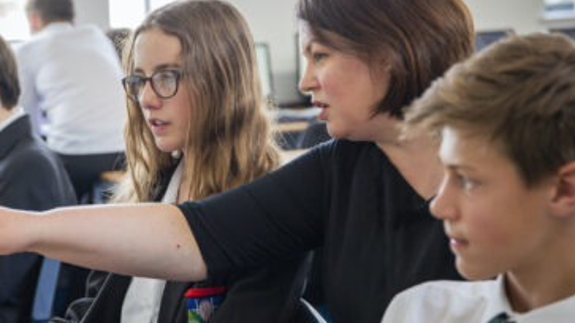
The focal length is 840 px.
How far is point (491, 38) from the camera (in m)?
4.910
